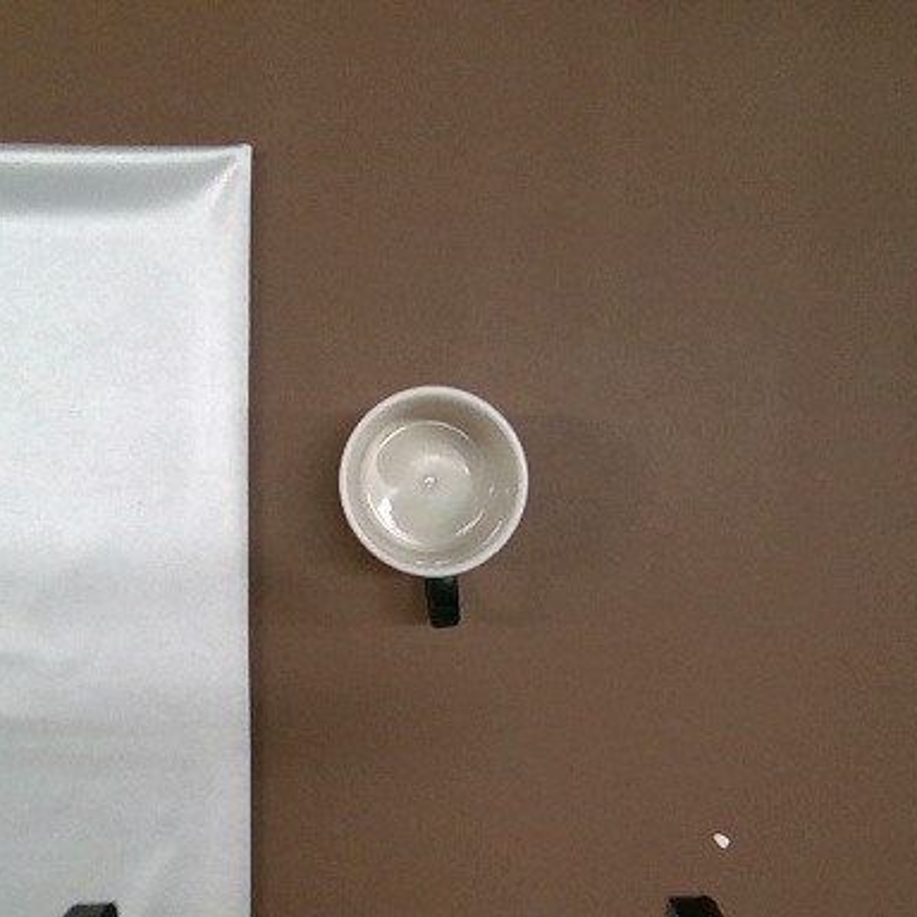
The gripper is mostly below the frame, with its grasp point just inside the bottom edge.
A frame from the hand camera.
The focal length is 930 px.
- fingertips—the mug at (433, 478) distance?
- About 399 mm from the mug at (433, 478).
